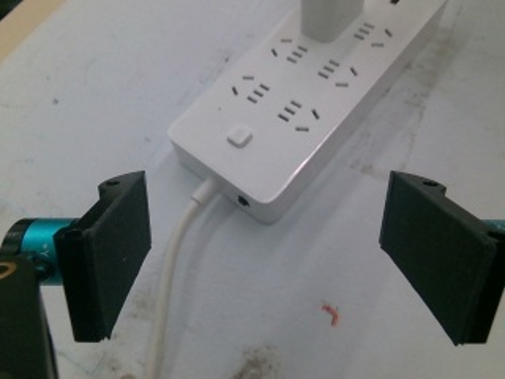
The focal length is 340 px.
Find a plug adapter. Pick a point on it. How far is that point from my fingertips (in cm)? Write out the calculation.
Where the fingertips would meet: pixel (266, 209), depth ≈ 11.2 cm
Plug adapter: pixel (256, 136), depth ≈ 20.4 cm
Forward = object depth − fingertip depth = 20.4 − 11.2 = 9.2 cm
Right of the fingertips ≈ 0.3 cm
Down from the fingertips ≈ -3.8 cm
Distance = √(forward² + right² + down²) = √(9.2² + 0.3² + (-3.8)²) = 10.0 cm
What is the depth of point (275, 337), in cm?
17.2
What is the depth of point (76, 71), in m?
0.305
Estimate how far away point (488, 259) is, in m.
0.070
